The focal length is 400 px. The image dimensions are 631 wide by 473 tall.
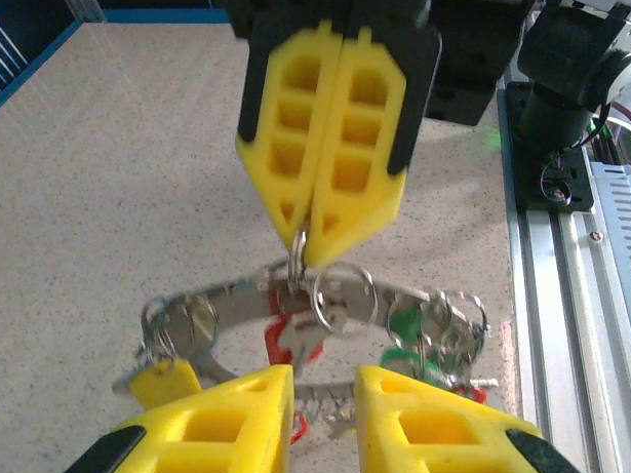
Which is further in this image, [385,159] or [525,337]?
[525,337]

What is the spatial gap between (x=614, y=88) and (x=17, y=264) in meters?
0.594

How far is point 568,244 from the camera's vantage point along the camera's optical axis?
36.8 centimetres

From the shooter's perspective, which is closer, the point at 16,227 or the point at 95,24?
the point at 16,227

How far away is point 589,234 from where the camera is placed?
372 millimetres

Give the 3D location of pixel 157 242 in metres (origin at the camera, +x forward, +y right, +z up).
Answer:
(0.418, -0.165, -0.006)

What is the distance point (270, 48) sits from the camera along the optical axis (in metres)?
0.111

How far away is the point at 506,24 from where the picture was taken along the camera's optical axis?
0.418ft

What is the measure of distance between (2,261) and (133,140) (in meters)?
0.204

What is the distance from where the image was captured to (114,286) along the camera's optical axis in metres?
0.391

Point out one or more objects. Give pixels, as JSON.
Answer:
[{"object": "red tag", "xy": [273, 346]}, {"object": "green tag", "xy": [405, 324]}, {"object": "yellow tag", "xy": [164, 382]}]

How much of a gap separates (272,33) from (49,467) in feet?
1.173

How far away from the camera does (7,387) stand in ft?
1.123

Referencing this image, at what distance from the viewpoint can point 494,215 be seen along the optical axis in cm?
39.5

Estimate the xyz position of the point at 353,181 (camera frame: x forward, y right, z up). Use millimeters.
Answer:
(116, 11, 16)

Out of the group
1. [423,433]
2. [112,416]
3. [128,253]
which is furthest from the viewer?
[128,253]

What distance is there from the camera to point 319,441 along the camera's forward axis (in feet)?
0.968

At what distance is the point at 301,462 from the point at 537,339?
211 millimetres
